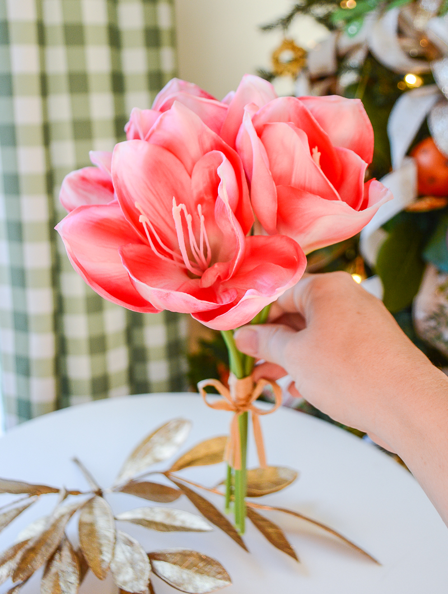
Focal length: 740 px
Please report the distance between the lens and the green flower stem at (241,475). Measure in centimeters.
Roughly 61.9 centimeters.
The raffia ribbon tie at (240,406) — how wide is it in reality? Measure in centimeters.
Best guess: 6.1 centimeters.
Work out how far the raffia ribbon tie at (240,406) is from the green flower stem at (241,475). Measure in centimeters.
It comes to 6.2 centimeters.
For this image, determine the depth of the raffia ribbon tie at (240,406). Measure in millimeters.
The raffia ribbon tie at (240,406) sits about 604 millimeters away.
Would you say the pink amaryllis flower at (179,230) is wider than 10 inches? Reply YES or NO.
NO.
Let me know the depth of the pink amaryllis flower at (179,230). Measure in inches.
That's 18.8 inches.
